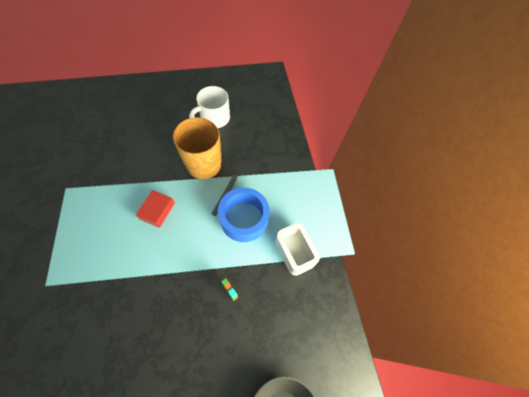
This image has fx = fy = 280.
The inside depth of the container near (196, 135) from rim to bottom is 4.1 inches.
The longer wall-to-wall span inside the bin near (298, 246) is 2.7 inches.
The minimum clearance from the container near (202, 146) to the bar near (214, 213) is 1.4 inches.
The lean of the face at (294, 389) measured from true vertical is 36 degrees.
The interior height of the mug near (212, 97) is 2.4 inches.
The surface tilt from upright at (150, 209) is 90 degrees.
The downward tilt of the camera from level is 64 degrees.
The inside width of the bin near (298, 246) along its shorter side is 1.5 inches.
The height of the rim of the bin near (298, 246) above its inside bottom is 1.3 inches.
